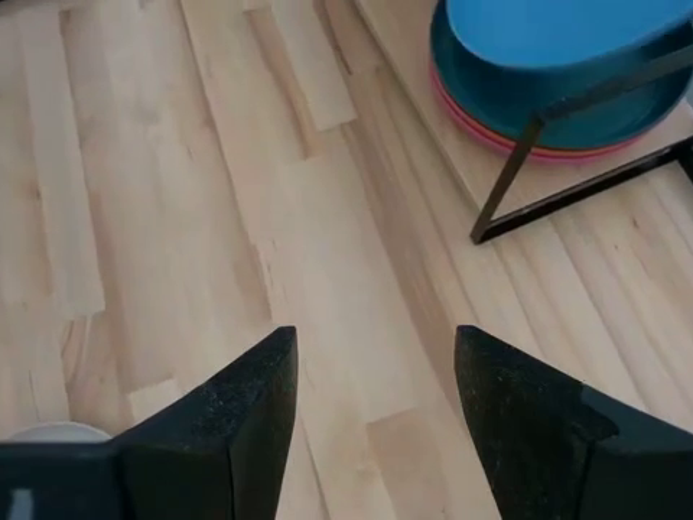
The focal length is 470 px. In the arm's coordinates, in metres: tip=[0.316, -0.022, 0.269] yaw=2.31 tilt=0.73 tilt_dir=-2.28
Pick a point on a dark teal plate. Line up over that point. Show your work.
Dark teal plate: at (514, 87)
Spot straight below the gripper: (383, 411)
Error right in the picture ≈ 0.106 m
Error up in the picture ≈ 0.227 m
Picture right, in the arm's axes = (cos(yaw), sin(yaw)) = (cos(2.31), sin(2.31)) = (-0.674, 0.739)
Picture up, in the arm's axes = (-sin(yaw), cos(yaw)) = (-0.739, -0.674)
Move = error right × picture right + error up × picture up = 0.106 × (-0.674, 0.739) + 0.227 × (-0.739, -0.674) = (-0.239, -0.075) m
Goal = tip + move = (0.316, -0.022) + (-0.239, -0.075) = (0.077, -0.097) m
Length of the move = √((-0.239)² + (-0.075)²) = 0.250 m
Lined up before the move (within 0.02 m)? 0.250 ≥ 0.02, so no
